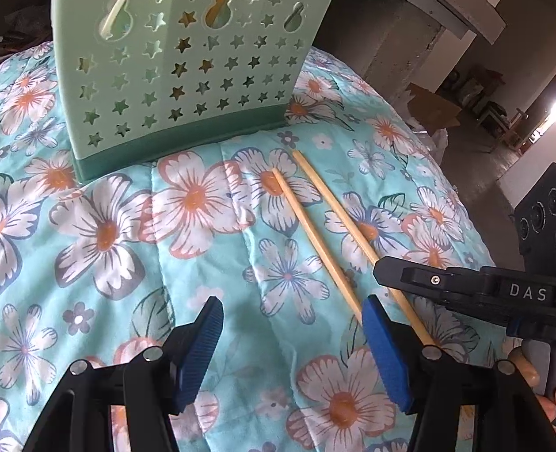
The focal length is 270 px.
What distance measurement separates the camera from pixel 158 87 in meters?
0.137

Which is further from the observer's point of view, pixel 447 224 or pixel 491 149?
pixel 491 149

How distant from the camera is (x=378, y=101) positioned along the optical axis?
0.340m

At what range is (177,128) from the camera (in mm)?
172

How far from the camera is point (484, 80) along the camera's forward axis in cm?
288.4

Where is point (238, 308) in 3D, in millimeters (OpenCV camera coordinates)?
(-21, 43, 137)

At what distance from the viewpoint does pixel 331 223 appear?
0.185 m

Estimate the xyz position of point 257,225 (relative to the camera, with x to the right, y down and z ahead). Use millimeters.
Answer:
(-13, 0, 167)

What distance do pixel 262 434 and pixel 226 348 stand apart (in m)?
0.049

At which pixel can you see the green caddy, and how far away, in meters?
(186, 76), 0.144 meters

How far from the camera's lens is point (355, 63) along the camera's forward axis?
47.6 cm

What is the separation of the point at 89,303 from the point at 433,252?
9.58 inches

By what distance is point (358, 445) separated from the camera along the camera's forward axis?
0.357 ft

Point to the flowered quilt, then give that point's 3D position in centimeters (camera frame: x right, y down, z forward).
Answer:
(85, 227), at (-11.3, 0.0, 13.0)

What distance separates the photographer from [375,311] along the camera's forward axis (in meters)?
0.104

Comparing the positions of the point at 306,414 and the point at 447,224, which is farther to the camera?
the point at 447,224

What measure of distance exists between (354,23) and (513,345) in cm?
62.5

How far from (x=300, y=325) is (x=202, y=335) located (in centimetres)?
6.6

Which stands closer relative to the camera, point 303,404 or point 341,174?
point 303,404
